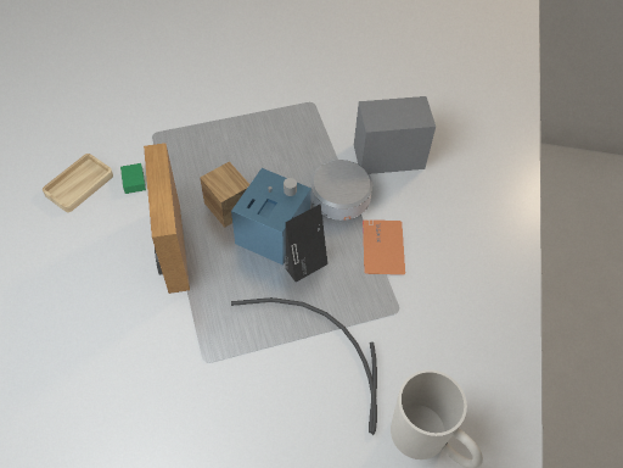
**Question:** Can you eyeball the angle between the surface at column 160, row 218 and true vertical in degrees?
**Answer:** approx. 90 degrees

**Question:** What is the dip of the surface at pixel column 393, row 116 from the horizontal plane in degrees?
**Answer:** approx. 0 degrees

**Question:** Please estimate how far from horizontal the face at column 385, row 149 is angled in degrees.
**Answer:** approx. 90 degrees

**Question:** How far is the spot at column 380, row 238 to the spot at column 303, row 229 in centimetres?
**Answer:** approx. 13.8 cm

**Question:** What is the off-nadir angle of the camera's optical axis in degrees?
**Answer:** approx. 34 degrees

